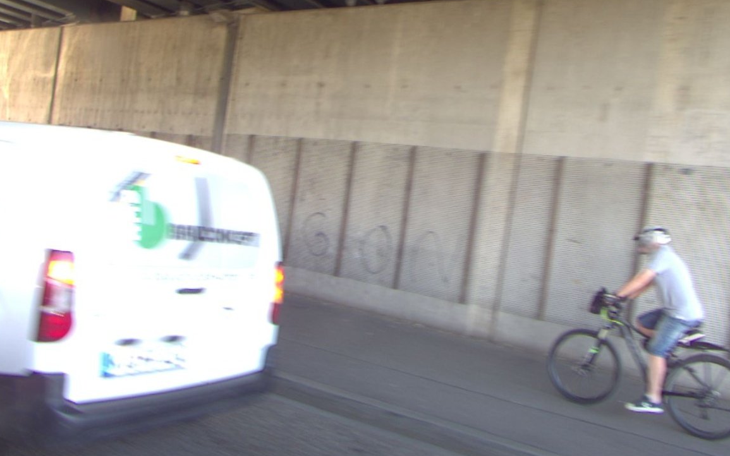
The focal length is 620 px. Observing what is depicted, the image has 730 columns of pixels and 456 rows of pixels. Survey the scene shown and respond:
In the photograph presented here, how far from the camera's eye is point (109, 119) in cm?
1289

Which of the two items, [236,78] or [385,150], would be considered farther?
[236,78]

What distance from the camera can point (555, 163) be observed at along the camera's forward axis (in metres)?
7.89

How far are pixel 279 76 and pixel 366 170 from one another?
2.43 meters

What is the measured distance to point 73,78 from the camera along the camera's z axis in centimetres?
1367

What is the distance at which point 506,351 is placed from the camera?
7.83 meters

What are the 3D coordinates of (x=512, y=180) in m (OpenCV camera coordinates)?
(1.96, -0.61, 8.24)

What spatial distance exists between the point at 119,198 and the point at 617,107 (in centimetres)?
630

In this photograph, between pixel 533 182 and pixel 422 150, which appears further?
pixel 422 150

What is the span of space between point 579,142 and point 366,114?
323 centimetres

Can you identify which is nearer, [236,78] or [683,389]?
[683,389]

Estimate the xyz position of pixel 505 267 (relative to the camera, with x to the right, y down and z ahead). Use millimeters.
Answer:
(1849, 498, 8156)

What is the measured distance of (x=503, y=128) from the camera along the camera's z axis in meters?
8.34

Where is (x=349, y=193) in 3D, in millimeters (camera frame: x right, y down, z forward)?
(-239, -502, 9504)

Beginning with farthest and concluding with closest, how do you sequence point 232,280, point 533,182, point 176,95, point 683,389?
point 176,95
point 533,182
point 683,389
point 232,280

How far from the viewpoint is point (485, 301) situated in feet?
27.3

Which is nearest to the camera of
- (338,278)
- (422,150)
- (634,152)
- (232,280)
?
(232,280)

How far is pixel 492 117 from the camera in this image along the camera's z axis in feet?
27.6

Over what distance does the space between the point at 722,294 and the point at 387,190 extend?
449 cm

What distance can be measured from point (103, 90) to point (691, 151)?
11.1 meters

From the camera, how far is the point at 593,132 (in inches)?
301

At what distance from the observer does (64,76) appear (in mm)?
13953

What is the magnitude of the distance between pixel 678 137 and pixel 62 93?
12.5 metres
